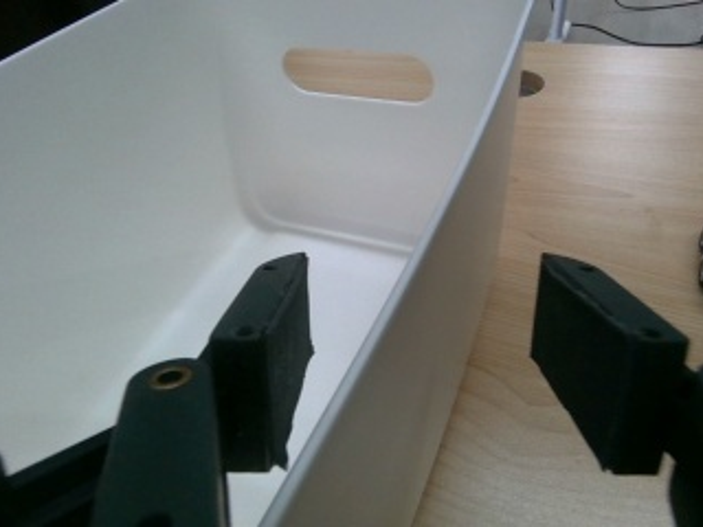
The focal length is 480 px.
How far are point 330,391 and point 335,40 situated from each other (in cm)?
17.5

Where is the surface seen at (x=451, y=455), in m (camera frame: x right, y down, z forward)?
(0.044, 0.083, 0.205)

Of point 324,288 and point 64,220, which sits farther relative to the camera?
point 324,288

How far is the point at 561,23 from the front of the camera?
66.40 inches

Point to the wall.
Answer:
[444, 286]

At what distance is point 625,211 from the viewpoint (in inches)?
11.17

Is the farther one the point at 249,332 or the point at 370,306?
the point at 370,306

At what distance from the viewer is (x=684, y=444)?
2.63 inches

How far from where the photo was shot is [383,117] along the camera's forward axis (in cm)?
25.1

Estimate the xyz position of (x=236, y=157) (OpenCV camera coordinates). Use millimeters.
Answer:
(-71, -66, 300)

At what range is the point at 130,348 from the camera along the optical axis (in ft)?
0.84

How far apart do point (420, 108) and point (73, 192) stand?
169mm

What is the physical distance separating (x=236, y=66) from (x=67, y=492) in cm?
25.7

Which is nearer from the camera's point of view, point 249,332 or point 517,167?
point 249,332

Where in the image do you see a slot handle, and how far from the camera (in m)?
(356, 73), 0.463 m

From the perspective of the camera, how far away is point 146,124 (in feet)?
0.82

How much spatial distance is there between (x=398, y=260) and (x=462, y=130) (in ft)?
0.28

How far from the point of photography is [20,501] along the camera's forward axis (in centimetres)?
6.0

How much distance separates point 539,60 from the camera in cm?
42.7
